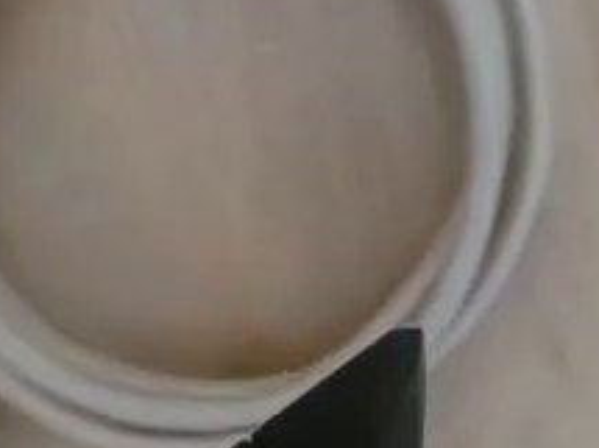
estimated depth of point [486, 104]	16.6 centimeters.
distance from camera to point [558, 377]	19.1 centimeters.
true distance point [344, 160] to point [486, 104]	3.5 centimeters.
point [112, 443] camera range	18.4 centimeters.
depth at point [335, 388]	8.6 centimeters.
